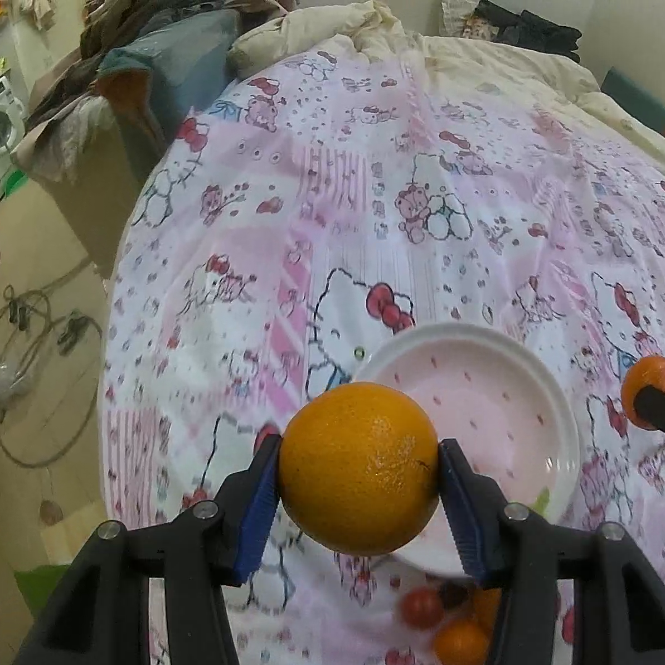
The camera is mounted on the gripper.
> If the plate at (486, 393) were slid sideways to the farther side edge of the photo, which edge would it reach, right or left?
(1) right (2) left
2
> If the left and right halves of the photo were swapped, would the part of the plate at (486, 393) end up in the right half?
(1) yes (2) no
2
